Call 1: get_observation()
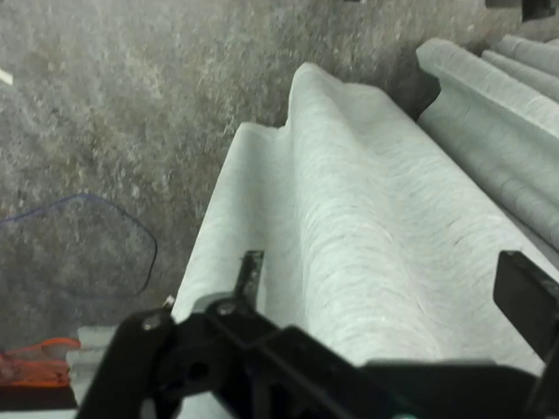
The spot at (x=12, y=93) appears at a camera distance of 149 cm.
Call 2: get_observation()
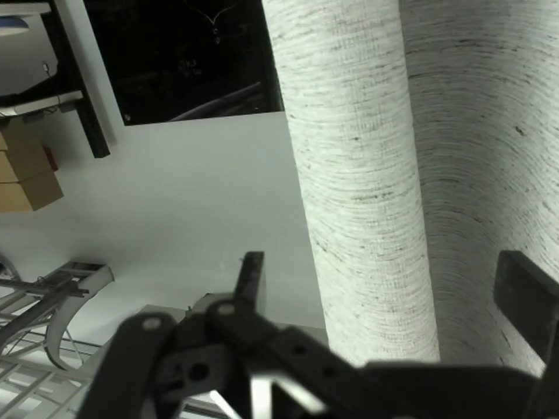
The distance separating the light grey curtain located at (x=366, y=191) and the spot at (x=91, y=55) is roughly 190 cm.
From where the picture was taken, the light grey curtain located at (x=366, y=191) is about 20 cm away.
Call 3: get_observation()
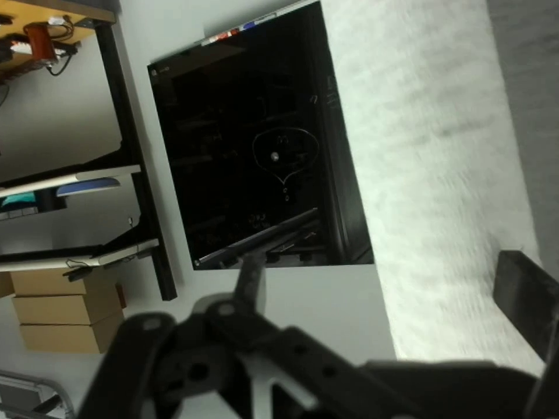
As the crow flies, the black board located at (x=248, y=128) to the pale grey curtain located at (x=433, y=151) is 156 cm.
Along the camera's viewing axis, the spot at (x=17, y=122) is 244 cm out.
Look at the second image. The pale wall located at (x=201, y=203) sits 187 cm from the camera.
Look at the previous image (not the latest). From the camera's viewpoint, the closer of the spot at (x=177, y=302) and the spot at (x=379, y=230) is the spot at (x=379, y=230).
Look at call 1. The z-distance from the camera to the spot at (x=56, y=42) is 141 cm.
